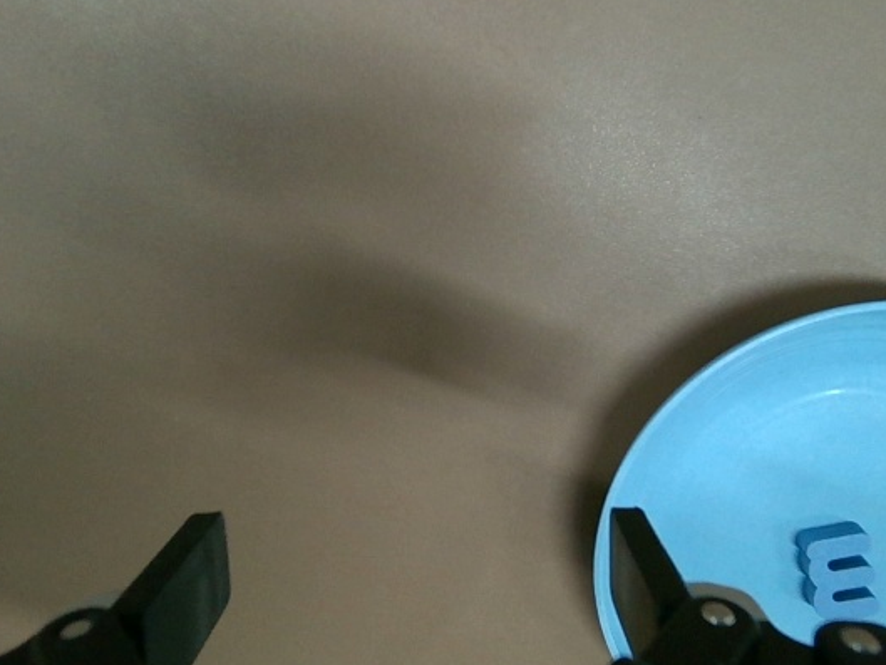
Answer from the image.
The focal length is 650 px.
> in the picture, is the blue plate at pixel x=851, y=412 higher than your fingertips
Yes.
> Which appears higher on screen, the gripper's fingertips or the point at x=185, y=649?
The gripper's fingertips are higher in the picture.
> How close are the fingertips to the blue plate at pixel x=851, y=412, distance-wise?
The gap is 17.0 cm.
